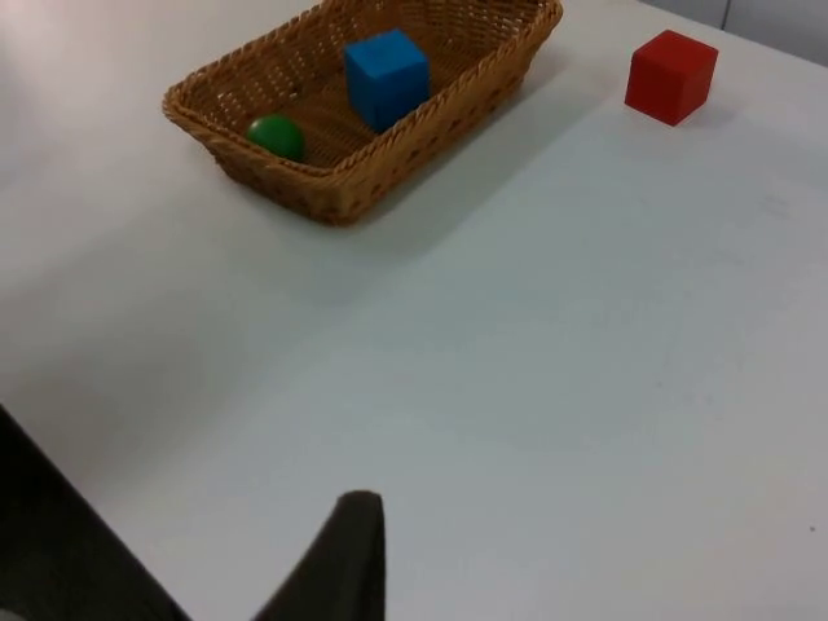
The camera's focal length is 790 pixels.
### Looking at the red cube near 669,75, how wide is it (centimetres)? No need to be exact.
I'd say 7 cm.

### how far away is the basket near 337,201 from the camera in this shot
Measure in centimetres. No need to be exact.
Somewhere near 55 cm.

